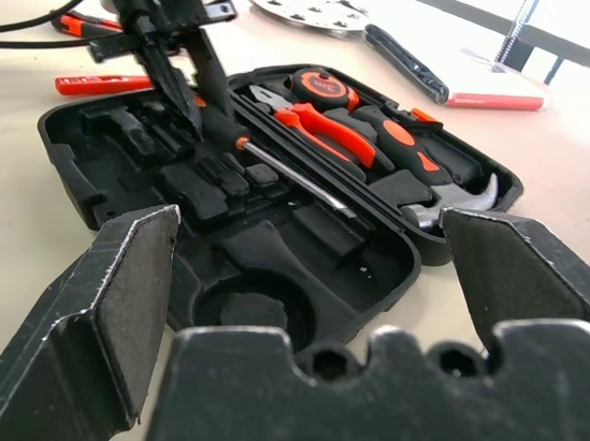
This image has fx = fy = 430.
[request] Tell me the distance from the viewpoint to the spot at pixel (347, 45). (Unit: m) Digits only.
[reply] 0.645
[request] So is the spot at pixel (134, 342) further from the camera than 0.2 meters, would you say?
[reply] no
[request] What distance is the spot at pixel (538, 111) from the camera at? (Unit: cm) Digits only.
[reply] 58.2
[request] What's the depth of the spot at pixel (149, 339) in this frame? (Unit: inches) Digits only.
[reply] 3.0
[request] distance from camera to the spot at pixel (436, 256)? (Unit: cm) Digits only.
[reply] 27.4
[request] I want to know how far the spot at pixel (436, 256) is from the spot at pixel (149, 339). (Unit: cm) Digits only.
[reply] 22.9
